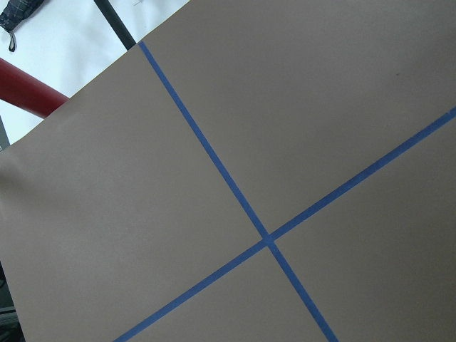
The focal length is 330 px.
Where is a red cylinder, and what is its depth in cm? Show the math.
Pixel: (21, 89)
Edge pixels: (18, 106), (34, 78)
Apparent size = sqrt((34 - 18)^2 + (106 - 78)^2) = 32 px
Actual size: about 5.7 cm
Distance from the camera = focal length * actual size / apparent size = 330 * 5.7 / 32 = 58.8 cm
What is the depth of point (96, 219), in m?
0.512
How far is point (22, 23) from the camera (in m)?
0.830
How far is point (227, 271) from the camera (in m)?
0.433
